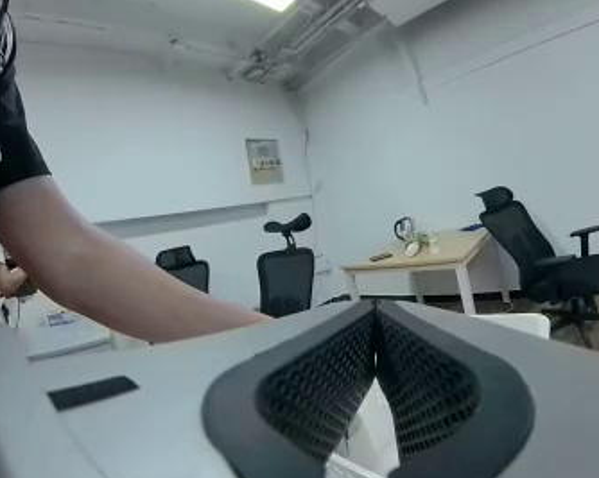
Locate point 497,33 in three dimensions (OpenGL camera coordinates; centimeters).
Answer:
(162.1, 171.8, -144.1)

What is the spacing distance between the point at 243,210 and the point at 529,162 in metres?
2.908

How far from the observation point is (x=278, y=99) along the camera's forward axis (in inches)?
133.48

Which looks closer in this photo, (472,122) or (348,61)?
(472,122)

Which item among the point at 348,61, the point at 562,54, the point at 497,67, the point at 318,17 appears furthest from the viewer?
the point at 348,61

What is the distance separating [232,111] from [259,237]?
147.6cm

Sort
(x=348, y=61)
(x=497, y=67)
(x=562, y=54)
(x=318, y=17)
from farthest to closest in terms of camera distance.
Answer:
1. (x=348, y=61)
2. (x=318, y=17)
3. (x=497, y=67)
4. (x=562, y=54)

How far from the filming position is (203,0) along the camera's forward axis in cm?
196.6

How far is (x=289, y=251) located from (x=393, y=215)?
151.8cm

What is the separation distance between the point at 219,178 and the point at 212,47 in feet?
4.393

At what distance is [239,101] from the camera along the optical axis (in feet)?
10.012

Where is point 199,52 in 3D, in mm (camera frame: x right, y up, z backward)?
(-1183, 1885, -2511)

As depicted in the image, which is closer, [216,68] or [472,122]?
[472,122]

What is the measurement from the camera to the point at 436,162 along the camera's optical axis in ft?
7.375

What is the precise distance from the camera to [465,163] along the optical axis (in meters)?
2.038

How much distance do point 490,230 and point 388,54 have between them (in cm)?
214.3

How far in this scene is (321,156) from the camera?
11.341 feet

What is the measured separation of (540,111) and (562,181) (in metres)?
0.609

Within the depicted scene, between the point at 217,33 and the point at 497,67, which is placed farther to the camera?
the point at 217,33

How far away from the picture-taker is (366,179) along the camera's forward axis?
2.951 m

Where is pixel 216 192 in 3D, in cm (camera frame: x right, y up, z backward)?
(-88.1, 46.1, -290.0)

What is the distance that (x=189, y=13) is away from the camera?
2098mm

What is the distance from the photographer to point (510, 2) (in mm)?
1251
